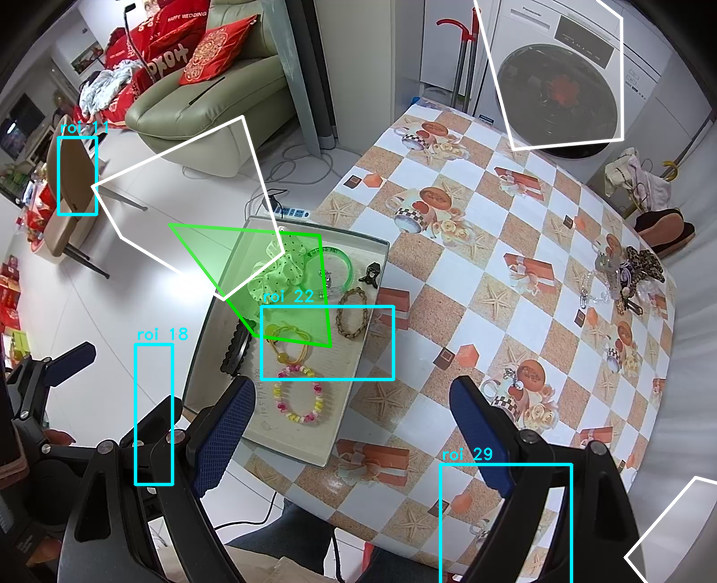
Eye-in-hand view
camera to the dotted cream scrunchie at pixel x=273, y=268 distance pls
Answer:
0.352 m
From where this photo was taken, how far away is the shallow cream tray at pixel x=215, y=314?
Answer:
0.351 m
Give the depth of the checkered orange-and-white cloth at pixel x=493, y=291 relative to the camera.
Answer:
0.351 m
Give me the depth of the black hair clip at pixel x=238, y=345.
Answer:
0.344 m
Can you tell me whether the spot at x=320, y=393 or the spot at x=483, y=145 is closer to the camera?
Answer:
the spot at x=320, y=393
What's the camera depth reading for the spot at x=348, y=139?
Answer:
1.061 m
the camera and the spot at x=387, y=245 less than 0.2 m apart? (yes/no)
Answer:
no
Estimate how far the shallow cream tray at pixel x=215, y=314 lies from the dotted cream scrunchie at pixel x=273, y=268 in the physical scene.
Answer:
0.105 m
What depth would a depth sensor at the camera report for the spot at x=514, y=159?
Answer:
0.403 m
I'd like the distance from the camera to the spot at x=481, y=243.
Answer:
0.371 m
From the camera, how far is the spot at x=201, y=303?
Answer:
0.997 m
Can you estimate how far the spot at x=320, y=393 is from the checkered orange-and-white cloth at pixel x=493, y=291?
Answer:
0.269 m
